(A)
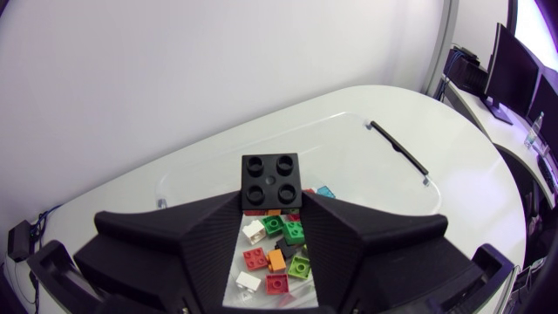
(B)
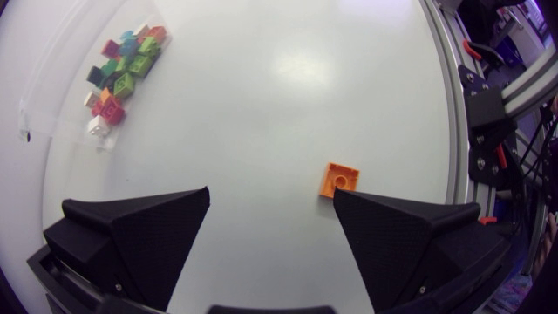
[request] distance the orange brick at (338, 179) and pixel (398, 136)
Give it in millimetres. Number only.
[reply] 96
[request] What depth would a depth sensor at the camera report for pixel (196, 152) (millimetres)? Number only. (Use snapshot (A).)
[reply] 463
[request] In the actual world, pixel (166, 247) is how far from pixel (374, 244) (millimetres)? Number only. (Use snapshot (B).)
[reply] 81
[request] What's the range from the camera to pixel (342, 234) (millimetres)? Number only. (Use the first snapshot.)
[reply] 51
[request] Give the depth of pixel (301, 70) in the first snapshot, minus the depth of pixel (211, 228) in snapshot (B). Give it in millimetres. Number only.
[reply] 352
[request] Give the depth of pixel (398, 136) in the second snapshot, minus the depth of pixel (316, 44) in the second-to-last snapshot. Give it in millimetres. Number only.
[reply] -320
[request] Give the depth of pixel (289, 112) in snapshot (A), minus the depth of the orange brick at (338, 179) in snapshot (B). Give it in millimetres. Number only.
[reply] 394
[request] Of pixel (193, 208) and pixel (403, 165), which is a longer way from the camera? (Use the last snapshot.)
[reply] pixel (403, 165)
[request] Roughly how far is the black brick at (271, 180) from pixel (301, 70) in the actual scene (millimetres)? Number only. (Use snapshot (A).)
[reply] 511
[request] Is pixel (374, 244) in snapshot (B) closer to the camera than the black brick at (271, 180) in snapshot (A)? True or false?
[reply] True
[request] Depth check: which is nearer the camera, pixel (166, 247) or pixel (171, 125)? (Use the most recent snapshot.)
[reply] pixel (166, 247)
